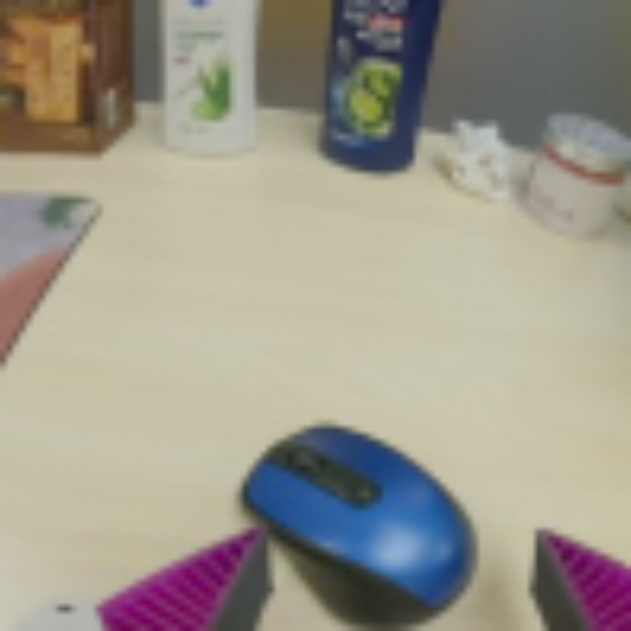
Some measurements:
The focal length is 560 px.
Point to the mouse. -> <353, 513>
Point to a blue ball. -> I'd need a view that shows the blue ball, and this one doesn't.
